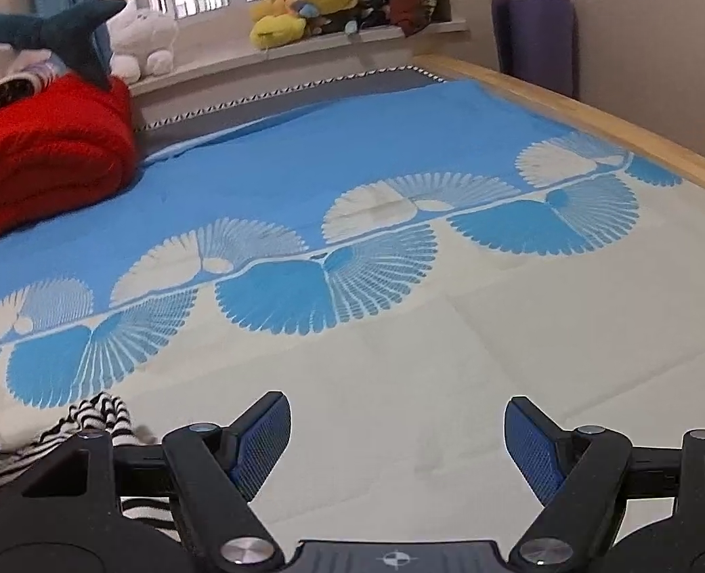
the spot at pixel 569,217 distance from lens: 56.7cm
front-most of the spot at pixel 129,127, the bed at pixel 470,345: The bed at pixel 470,345
